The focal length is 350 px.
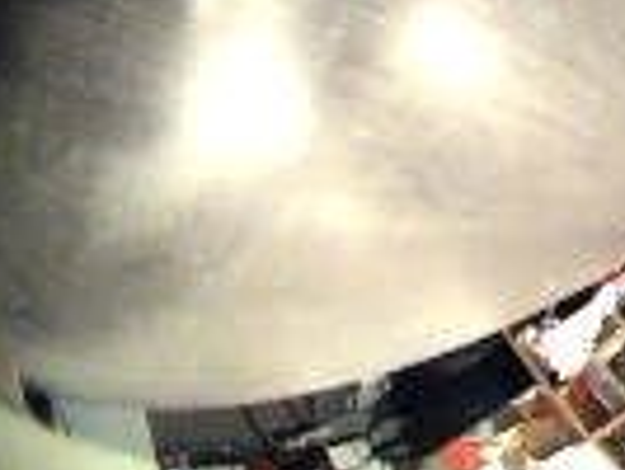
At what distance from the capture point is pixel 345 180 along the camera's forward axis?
0.111m

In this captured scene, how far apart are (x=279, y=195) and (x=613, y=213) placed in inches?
9.91

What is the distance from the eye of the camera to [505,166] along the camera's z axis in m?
0.124

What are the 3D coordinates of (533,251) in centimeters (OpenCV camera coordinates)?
(13.3, 1.8, 19.8)

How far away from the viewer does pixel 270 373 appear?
8.37 inches

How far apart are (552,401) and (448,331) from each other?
7.453 feet

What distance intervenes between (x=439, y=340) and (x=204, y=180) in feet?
0.708

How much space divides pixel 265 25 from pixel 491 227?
0.135m

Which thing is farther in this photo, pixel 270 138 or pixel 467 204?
pixel 467 204

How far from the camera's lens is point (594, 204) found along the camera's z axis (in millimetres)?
180

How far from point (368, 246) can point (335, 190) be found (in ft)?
0.117

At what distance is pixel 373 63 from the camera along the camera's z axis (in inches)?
3.19

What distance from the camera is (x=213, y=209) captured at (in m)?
0.110

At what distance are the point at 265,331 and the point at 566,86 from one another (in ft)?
0.536

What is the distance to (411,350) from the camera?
25.3 cm

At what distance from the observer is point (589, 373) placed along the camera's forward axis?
1777mm

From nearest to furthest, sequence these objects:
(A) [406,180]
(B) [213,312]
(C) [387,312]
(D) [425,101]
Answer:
(D) [425,101] < (A) [406,180] < (B) [213,312] < (C) [387,312]

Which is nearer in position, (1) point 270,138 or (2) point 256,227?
(1) point 270,138

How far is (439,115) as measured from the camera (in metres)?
0.097

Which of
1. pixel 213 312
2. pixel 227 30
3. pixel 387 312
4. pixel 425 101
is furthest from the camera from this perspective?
pixel 387 312

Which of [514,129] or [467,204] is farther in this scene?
[467,204]

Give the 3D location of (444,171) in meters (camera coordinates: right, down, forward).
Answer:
(0.044, -0.021, 0.117)

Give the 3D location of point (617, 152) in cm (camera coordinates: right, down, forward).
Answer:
(16.5, -3.6, 14.2)
